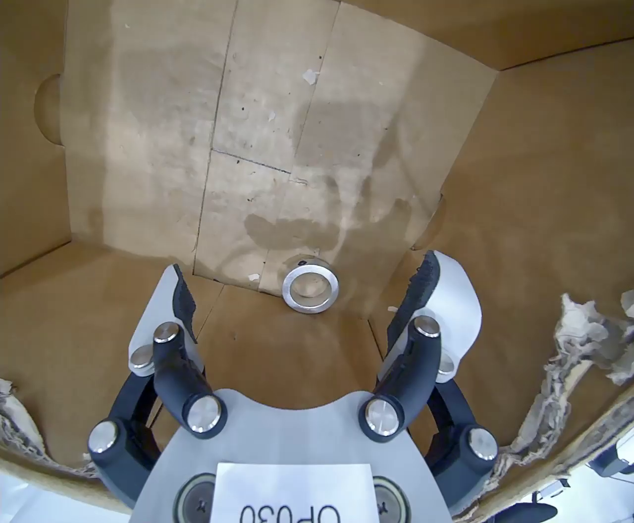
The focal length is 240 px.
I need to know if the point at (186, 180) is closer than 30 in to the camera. yes
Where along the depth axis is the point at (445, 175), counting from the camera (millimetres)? around 479 mm
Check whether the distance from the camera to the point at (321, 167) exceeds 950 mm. no
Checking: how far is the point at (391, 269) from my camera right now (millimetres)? around 567 mm
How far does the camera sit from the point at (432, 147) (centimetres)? around 45.5 cm
